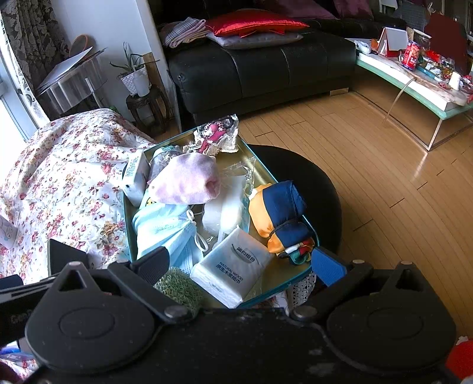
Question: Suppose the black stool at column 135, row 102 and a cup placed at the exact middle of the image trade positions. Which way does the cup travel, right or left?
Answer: left

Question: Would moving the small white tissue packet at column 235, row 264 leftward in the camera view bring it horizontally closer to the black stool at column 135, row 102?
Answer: yes

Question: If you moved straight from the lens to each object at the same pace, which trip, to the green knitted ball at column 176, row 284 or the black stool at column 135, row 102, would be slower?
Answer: the black stool

